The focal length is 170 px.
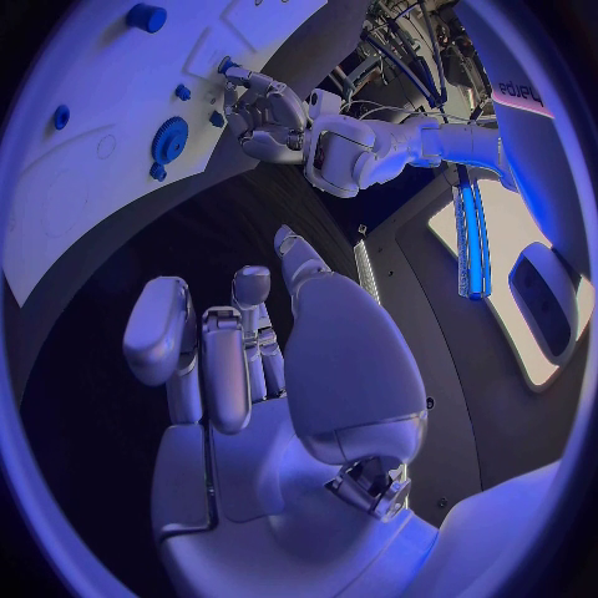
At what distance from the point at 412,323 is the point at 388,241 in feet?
4.226

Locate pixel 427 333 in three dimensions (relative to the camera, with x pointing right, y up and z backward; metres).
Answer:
(1.311, -0.271, -1.334)

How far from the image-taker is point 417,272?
5.581ft

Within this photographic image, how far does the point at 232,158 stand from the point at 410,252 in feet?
7.544

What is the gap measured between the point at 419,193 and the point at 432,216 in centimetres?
67.6

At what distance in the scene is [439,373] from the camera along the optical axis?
110.6 centimetres

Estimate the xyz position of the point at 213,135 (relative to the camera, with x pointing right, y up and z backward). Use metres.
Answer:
(-0.156, 0.255, -0.246)

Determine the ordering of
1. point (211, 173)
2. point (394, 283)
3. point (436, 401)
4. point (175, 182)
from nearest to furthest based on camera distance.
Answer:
point (175, 182) < point (211, 173) < point (436, 401) < point (394, 283)

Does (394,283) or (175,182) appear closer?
(175,182)

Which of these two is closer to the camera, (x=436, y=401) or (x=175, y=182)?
(x=175, y=182)

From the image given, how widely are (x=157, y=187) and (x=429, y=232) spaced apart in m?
2.650

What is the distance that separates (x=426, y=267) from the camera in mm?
1624

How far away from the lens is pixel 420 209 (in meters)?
2.058

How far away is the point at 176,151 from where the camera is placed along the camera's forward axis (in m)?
0.170

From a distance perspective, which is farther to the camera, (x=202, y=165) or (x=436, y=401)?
(x=436, y=401)

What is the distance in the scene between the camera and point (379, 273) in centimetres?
221.4

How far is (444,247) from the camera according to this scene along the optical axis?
1.513 metres

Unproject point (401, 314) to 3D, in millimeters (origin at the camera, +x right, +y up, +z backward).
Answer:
(1200, -141, -1655)

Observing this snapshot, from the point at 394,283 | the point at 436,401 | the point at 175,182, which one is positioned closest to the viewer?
the point at 175,182

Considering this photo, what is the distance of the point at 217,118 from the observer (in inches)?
7.89

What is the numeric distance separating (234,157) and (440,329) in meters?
1.861

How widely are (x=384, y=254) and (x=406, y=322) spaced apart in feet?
3.433

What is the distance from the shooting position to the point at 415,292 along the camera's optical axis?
1.622 m
